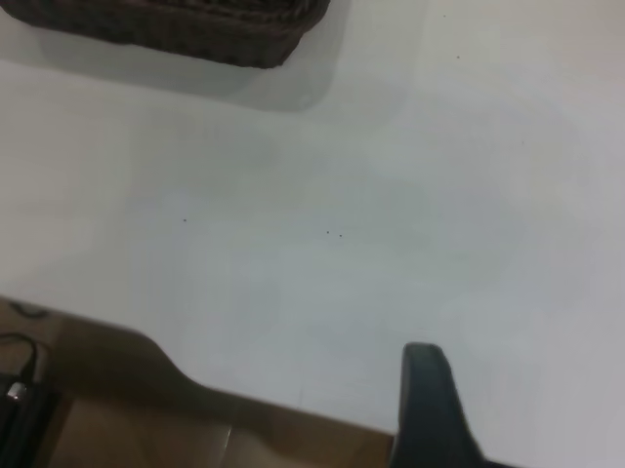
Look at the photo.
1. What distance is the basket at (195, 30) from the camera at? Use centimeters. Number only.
41.9
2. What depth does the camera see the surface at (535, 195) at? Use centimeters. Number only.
45.0
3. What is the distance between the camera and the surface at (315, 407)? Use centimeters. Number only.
40.0
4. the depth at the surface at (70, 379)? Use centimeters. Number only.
122.1
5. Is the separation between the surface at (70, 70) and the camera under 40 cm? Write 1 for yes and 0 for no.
0
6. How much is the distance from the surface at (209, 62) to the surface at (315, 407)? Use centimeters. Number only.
28.5
